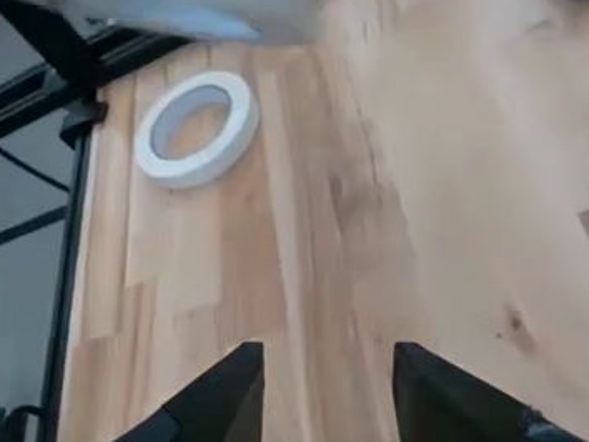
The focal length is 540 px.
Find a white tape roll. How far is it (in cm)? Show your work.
Position in the image: (215, 87)
Endpoints: (151, 177), (245, 83)
Apparent size = sqrt((245 - 151)^2 + (177 - 83)^2) = 133 px
Physical size: about 11.1 cm
Depth = focal length * physical size / apparent size = 540 * 11.1 / 133 = 45.1 cm
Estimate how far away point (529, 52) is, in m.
0.36
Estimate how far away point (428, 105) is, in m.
0.38
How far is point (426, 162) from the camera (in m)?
0.36
